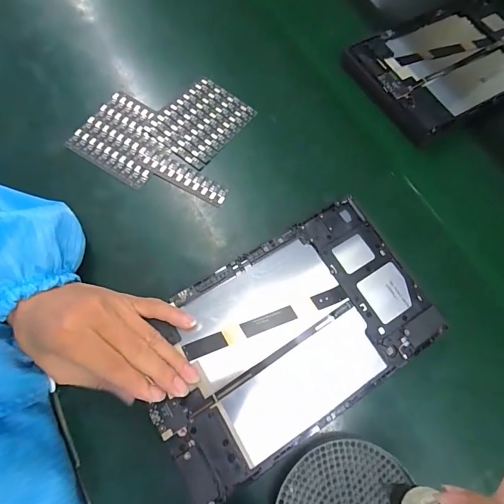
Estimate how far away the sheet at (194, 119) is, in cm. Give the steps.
Edges: (227, 91), (168, 152)
True size ≈ 9.3 cm
Size in the image = √((227 - 168)² + (152 - 91)²) = 85 px
Focal length ≈ 340 px
Depth = focal length × true size / size in the image = 340 × 9.3 / 85 = 37.2 cm
